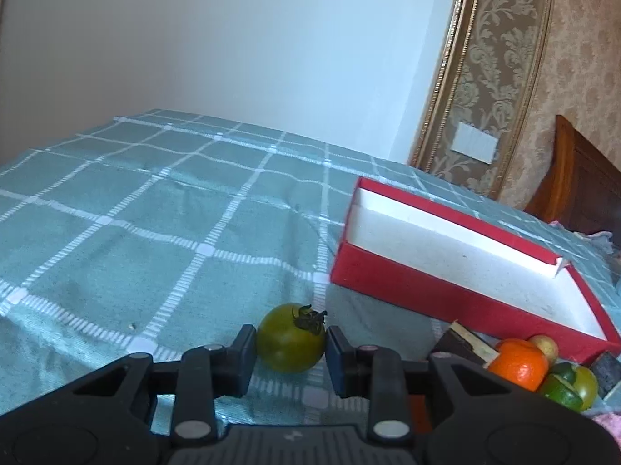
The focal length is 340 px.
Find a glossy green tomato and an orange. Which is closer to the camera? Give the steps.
Glossy green tomato: pixel (290, 336), depth ≈ 13.8 cm
Orange: pixel (519, 361), depth ≈ 16.0 cm
Comparison: 13.8 < 16.0
Answer: glossy green tomato
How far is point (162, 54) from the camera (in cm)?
69.8
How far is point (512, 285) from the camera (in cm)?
31.3
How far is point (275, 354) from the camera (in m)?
0.139
